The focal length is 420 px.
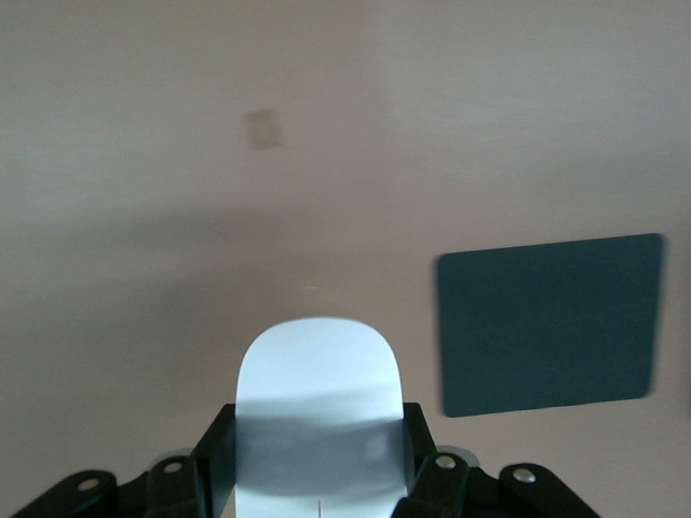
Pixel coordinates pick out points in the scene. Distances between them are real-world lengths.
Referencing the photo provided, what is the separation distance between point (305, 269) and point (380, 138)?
124 millimetres

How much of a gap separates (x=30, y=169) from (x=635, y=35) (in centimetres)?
48.0

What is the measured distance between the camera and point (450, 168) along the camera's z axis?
1.110 feet

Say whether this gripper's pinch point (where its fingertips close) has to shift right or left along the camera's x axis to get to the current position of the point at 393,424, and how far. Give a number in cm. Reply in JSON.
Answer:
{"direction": "right", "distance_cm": 2.6}

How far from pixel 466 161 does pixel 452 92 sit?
0.178 feet

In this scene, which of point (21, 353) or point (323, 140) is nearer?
point (323, 140)

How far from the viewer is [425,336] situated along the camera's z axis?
14.80 inches

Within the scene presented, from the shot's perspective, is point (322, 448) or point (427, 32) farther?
point (427, 32)

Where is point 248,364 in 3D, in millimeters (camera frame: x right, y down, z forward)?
(-36, 36, 150)

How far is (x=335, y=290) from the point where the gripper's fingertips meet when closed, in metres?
0.202

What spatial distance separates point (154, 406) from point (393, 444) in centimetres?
31.8

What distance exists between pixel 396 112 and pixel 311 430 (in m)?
0.257

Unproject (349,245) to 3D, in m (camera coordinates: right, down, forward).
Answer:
(0.000, -0.015, 0.352)

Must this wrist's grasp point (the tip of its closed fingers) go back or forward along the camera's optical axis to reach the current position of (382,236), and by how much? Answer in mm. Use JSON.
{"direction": "forward", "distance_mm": 187}

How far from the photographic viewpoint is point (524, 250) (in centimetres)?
35.8

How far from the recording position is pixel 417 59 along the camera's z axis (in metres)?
0.315

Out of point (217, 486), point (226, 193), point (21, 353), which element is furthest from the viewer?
point (21, 353)

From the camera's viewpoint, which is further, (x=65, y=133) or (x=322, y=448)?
(x=65, y=133)

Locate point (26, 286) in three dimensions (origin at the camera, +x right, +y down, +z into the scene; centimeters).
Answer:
(-27.4, 1.9, 35.3)

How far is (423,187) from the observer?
0.342 metres

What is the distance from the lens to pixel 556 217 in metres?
0.351

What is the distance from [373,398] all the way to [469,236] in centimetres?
23.7

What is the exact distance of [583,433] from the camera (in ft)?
1.337

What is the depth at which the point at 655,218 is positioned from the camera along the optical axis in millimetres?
354

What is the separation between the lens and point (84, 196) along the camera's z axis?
0.335 metres

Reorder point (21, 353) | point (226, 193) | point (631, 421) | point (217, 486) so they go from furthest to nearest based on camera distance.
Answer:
point (631, 421) → point (21, 353) → point (226, 193) → point (217, 486)

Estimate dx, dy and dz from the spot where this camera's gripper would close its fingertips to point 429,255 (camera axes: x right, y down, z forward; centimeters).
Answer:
(7.9, -6.9, 19.3)
